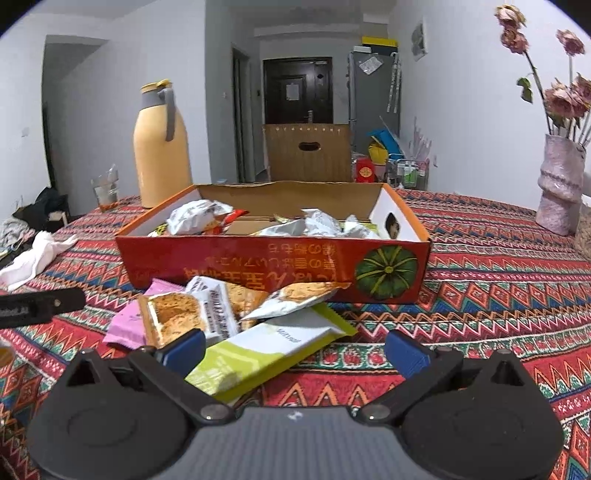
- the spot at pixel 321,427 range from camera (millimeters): 51
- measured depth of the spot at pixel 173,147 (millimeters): 546
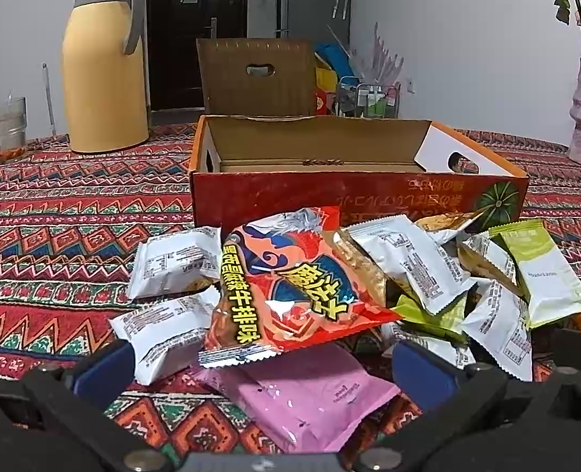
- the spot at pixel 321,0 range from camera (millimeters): 2774
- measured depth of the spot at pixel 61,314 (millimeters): 251
